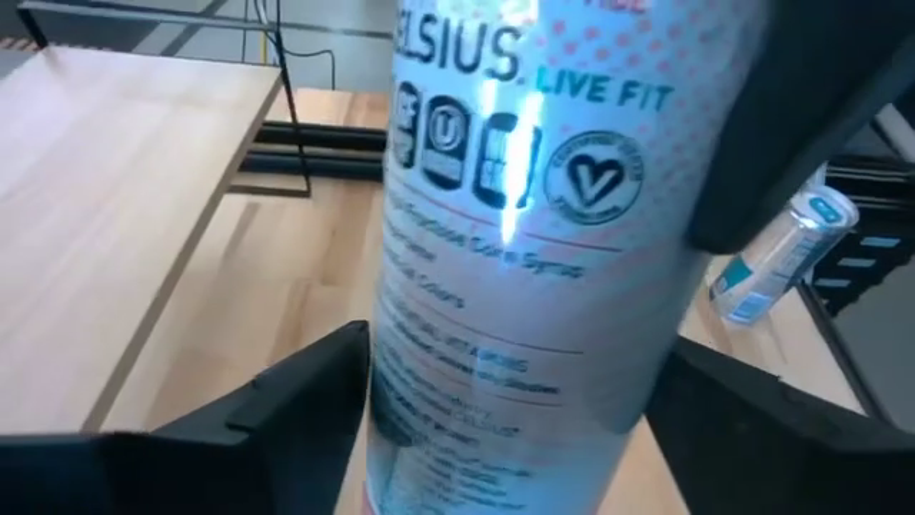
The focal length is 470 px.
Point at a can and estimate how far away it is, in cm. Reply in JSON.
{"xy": [818, 219], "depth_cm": 35.1}
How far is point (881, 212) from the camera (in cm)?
54.3
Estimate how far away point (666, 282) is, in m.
0.066
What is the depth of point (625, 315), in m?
0.067
